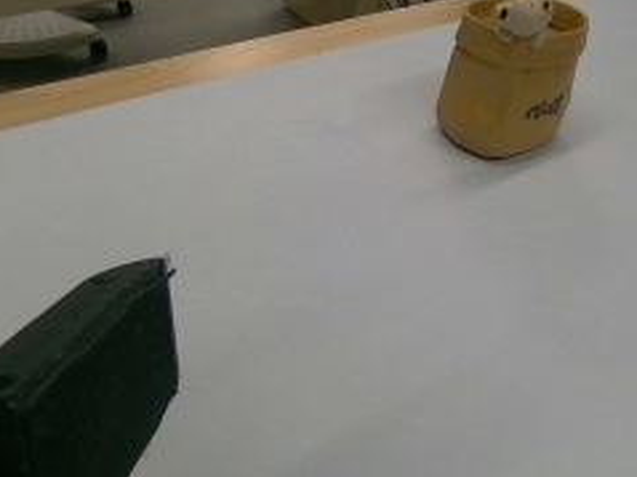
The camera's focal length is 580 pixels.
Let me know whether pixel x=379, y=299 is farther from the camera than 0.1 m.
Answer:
Yes.
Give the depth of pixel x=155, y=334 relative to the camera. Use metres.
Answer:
0.086 m.
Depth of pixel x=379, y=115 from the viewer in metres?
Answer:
0.396 m.
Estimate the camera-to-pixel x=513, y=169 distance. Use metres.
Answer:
0.345 m.
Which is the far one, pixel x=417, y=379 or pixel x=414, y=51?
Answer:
Pixel x=414, y=51.
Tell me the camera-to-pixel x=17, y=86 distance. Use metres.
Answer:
1.733 m.
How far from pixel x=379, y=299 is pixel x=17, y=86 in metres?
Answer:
1.771 m.
